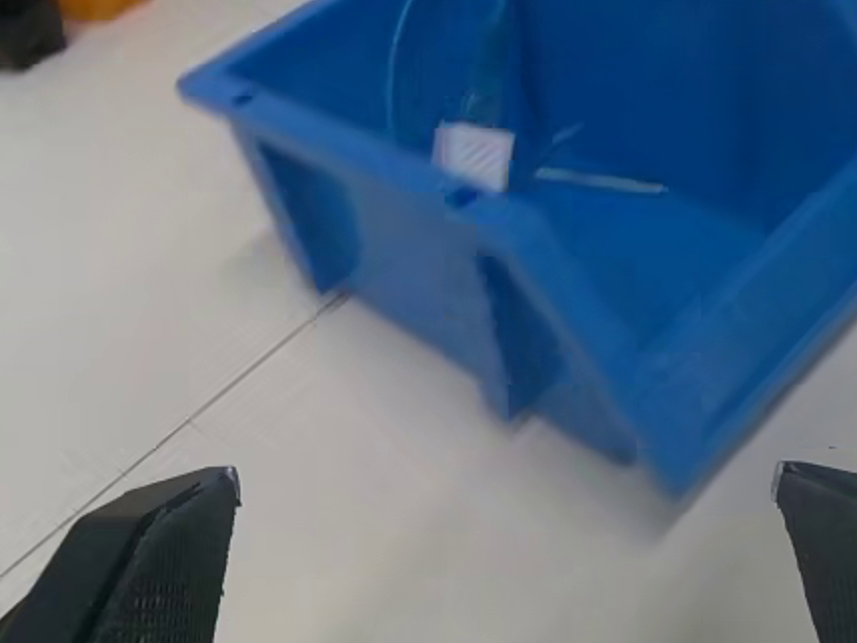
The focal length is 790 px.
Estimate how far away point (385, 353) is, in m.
0.263
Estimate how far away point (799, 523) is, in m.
0.097
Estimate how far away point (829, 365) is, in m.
0.217
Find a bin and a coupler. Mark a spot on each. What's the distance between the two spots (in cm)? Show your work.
Bin: at (745, 319), depth: about 18.1 cm
Coupler: at (469, 149), depth: about 25.5 cm
Gap in the image plane: about 8.9 cm
Depth gap = 25.5 - 18.1 = 7.4 cm
Distance = sqrt(gap in the image plane^2 + depth gap^2) = sqrt(8.9^2 + 7.4^2) = 11.6 cm
